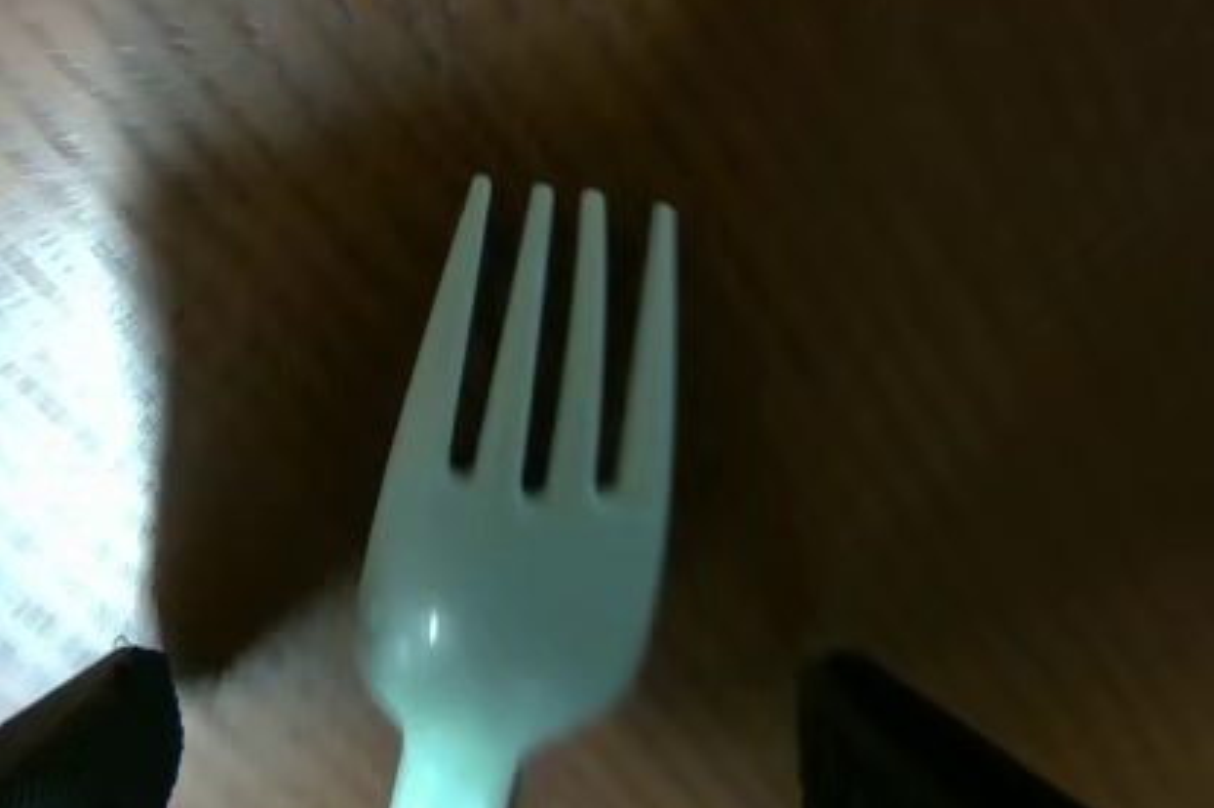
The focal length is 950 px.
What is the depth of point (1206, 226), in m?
0.083
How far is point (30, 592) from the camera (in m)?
0.095
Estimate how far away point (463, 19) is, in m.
0.074
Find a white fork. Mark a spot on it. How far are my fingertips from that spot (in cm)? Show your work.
Where the fingertips would meet: at (463, 702), depth: about 9.5 cm
White fork: at (507, 578), depth: about 8.2 cm
Forward = object depth - fingertip depth = 8.2 - 9.5 = -1.3 cm
Right of the fingertips: about 0.4 cm
Down from the fingertips: about -1.5 cm
Straight-line distance = sqrt(forward^2 + right^2 + down^2) = sqrt((-1.3)^2 + 0.4^2 + (-1.5)^2) = 2.0 cm
